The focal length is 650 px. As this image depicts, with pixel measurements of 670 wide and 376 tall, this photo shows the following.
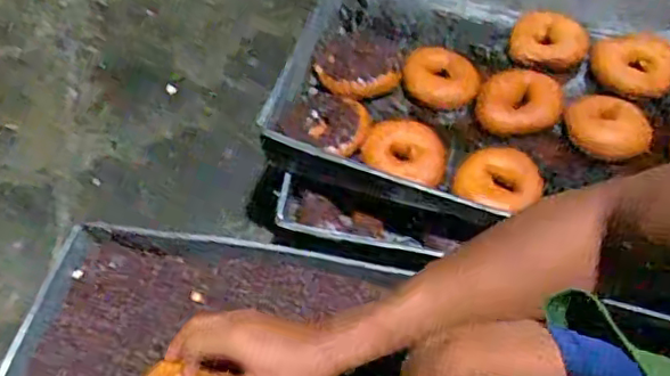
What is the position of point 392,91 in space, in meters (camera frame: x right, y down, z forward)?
(0.071, -0.118, 0.804)

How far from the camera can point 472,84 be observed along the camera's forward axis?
0.795m

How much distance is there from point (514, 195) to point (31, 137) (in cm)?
76.8

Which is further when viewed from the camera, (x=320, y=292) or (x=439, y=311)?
(x=320, y=292)

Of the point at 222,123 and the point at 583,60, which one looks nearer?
the point at 583,60

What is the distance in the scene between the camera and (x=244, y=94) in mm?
1115

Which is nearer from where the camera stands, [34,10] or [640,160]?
[640,160]

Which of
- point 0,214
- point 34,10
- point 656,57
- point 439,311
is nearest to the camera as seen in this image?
point 439,311

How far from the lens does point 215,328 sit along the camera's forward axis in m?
0.549

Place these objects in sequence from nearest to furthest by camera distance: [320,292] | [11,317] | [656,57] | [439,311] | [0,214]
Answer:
[439,311]
[320,292]
[656,57]
[11,317]
[0,214]

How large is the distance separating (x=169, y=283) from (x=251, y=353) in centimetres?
22.9

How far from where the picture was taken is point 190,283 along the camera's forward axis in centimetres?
72.8

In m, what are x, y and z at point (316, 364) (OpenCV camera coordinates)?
(-0.015, 0.143, 0.530)

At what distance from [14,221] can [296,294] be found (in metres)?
0.533

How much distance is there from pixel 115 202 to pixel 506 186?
618mm

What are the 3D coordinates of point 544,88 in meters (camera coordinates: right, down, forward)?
(0.249, -0.119, 0.778)

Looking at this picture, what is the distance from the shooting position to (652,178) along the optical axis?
0.435 meters

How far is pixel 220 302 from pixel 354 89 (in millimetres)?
300

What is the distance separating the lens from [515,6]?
869mm

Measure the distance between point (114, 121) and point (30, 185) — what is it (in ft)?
0.534

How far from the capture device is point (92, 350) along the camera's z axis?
2.230 feet

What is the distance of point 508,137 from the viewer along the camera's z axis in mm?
757

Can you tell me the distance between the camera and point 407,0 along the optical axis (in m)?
0.897
